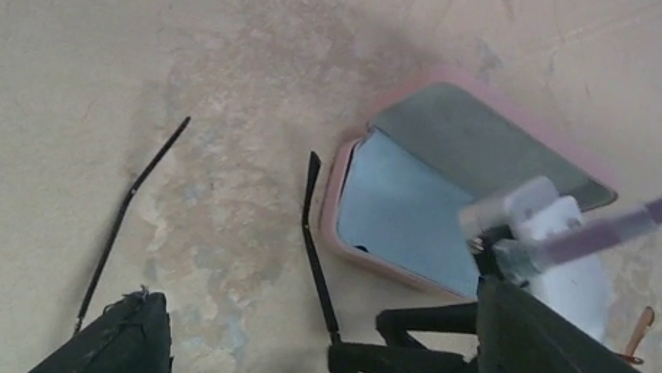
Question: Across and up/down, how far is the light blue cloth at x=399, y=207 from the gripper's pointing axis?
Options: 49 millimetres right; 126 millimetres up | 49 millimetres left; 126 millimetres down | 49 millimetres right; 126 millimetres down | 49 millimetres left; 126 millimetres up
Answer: 49 millimetres right; 126 millimetres down

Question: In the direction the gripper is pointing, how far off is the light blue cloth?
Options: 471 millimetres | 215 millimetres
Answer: 215 millimetres

